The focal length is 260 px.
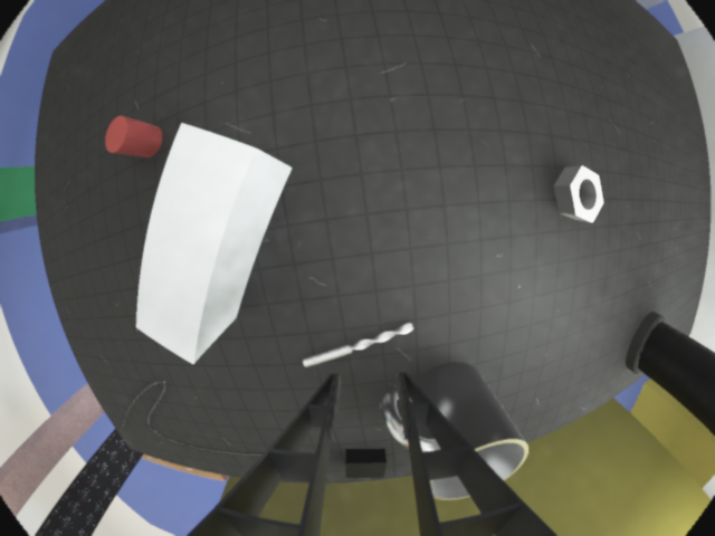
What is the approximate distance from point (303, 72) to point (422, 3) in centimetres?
11.1

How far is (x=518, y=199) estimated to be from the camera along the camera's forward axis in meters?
0.16

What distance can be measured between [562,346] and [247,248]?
0.922 ft

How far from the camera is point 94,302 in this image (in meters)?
0.18

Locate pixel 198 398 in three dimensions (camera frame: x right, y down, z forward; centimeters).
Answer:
(-15.4, 12.6, 20.0)

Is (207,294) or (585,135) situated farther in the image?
(585,135)

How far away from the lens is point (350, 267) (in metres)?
0.17

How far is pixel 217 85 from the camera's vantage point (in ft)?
0.45

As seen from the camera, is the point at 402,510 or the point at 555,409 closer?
the point at 555,409

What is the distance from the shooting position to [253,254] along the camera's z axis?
15.9 cm

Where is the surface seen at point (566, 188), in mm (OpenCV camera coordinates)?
(152, -58, 143)

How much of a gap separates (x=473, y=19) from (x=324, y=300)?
248 millimetres

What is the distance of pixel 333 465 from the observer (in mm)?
223

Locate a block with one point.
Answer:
(203,238)

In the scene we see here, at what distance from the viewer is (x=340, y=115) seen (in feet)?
0.48

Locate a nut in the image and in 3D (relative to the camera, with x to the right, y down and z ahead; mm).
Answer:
(587,193), at (186, -60, 150)

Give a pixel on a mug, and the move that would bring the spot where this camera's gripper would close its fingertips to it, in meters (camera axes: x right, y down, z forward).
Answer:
(469, 418), offset (0.062, 0.031, 0.000)

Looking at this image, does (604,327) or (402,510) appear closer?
(604,327)

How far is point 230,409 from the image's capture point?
203 millimetres

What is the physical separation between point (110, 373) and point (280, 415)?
0.756 feet

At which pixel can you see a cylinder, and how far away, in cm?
(133, 137), 11.5 cm
